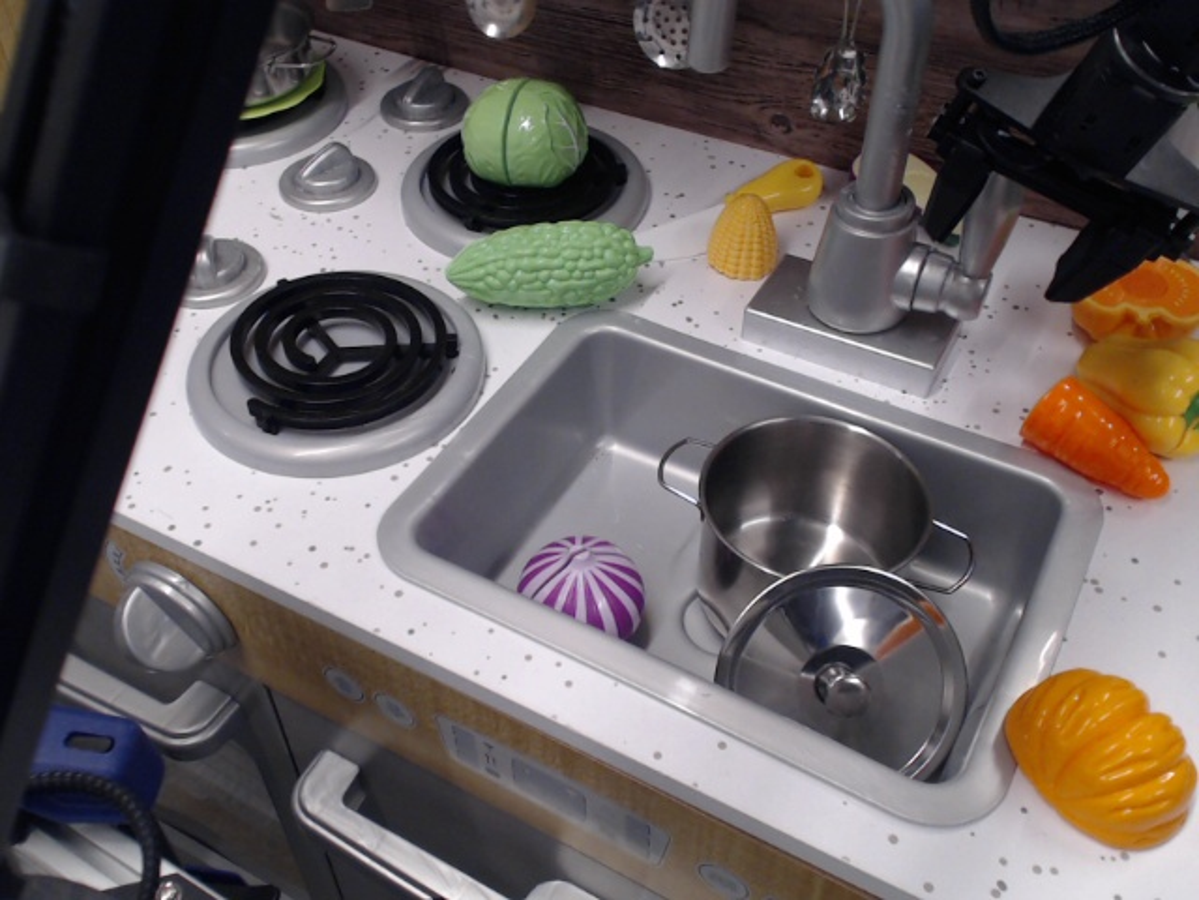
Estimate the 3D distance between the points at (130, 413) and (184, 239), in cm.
2.5
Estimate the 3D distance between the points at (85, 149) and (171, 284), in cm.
2.1
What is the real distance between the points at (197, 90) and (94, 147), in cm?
1.3
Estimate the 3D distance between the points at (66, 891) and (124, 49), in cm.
21.0
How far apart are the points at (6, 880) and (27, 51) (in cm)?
13.1
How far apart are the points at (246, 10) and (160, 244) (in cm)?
3.0
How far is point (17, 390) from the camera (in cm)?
13.7
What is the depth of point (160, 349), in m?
0.147
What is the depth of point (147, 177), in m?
0.132
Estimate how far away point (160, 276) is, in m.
0.141
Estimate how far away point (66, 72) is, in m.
0.122
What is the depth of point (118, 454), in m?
0.152
